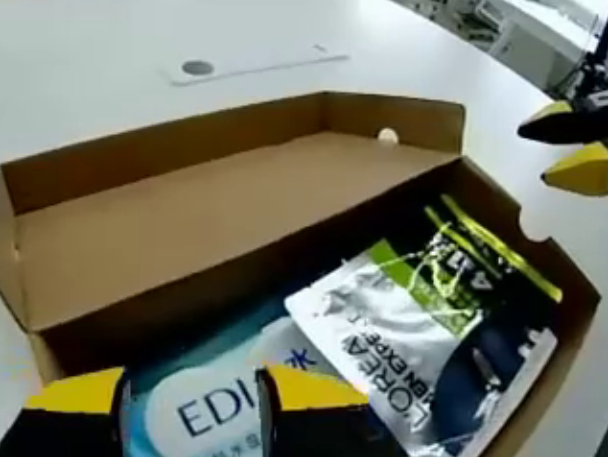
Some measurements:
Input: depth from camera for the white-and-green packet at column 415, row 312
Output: Roughly 21.3 centimetres
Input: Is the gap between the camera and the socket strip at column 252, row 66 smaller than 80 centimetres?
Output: Yep
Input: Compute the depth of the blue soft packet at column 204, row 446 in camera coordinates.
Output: Roughly 17.3 centimetres
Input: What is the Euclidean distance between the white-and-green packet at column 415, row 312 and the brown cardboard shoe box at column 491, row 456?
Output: Roughly 9.1 centimetres
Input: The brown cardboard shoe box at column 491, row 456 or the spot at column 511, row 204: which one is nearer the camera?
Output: The brown cardboard shoe box at column 491, row 456
